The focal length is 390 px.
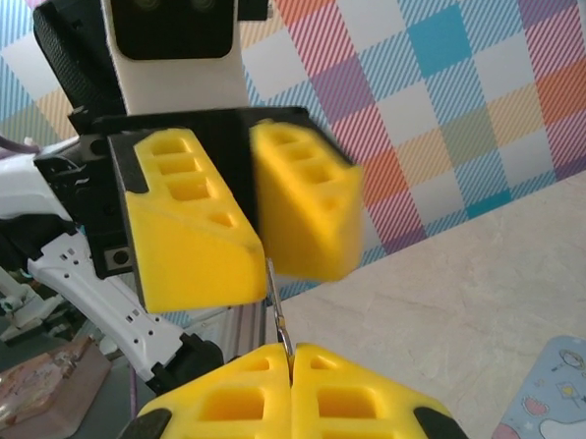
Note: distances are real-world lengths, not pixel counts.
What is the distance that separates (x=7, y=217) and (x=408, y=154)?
2.014 ft

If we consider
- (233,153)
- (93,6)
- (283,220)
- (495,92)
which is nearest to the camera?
(283,220)

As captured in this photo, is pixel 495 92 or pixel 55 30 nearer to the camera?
pixel 55 30

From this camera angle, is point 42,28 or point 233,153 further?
point 42,28

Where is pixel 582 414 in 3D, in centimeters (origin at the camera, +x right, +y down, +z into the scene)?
(21.2, 14.4, 28.6)

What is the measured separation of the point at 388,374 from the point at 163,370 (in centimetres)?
27.4

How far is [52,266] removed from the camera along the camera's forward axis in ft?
1.392

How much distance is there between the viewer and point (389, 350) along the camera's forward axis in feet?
1.708

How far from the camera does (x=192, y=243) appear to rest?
0.286ft

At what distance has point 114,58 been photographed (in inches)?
5.40

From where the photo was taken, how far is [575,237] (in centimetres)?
54.5

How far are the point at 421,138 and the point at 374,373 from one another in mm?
688

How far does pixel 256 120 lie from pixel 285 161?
1.40 inches

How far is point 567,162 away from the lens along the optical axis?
73.9cm

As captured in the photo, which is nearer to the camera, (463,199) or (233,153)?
(233,153)

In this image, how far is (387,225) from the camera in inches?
30.22

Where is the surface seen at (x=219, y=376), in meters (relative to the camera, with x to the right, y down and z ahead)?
(-0.014, 0.031, 0.074)

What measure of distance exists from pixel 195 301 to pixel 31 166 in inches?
12.05

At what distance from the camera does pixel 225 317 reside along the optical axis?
0.778 m

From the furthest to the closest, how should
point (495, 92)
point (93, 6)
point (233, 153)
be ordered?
point (495, 92), point (93, 6), point (233, 153)

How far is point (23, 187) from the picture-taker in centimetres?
33.5

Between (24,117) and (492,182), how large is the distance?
33.77 inches

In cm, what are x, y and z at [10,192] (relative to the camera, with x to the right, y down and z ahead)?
(-26.5, -2.5, 35.3)
